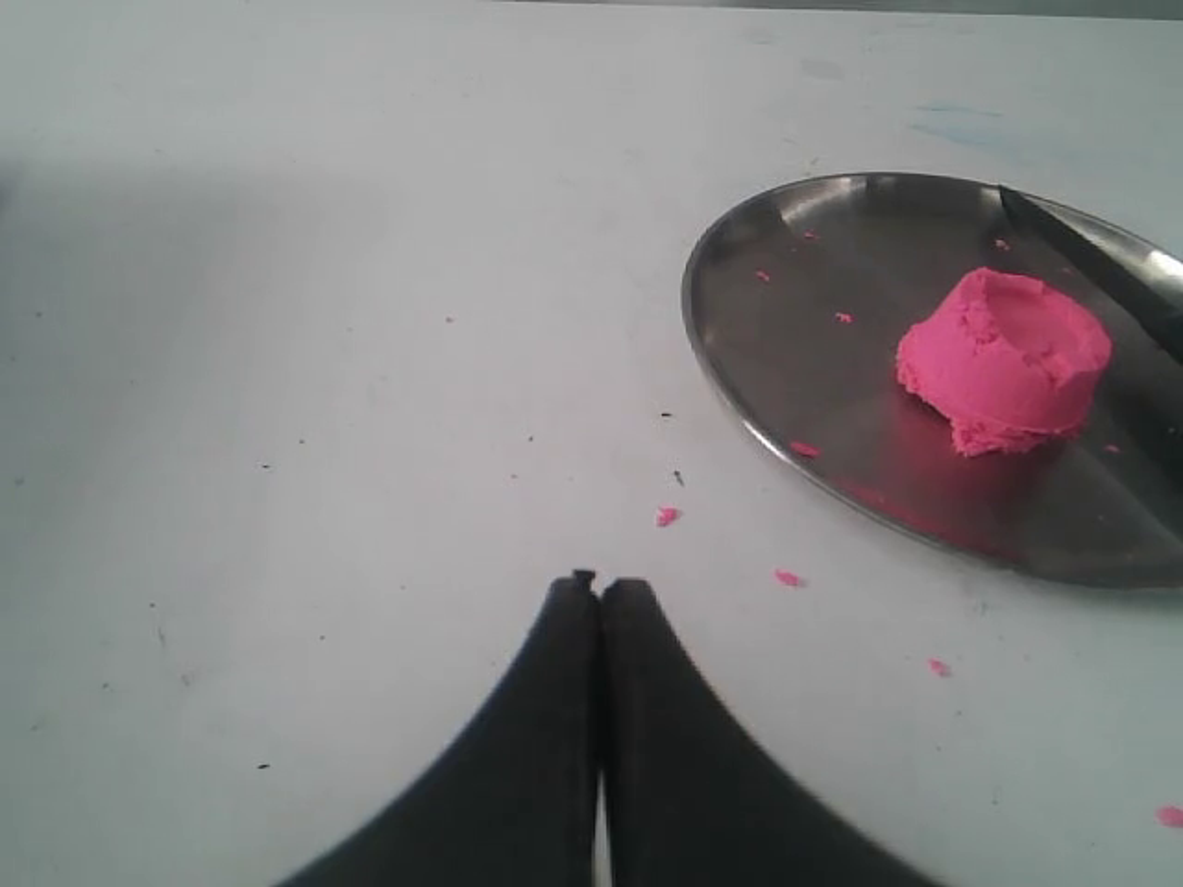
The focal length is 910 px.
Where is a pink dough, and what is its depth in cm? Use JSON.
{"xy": [1008, 357], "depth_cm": 32.9}
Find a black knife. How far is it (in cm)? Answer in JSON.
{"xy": [1109, 268], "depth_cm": 44.6}
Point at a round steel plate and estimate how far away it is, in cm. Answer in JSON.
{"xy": [795, 315], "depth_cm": 40.0}
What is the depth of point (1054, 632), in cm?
28.4
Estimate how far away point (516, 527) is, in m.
0.30
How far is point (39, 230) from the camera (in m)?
0.40
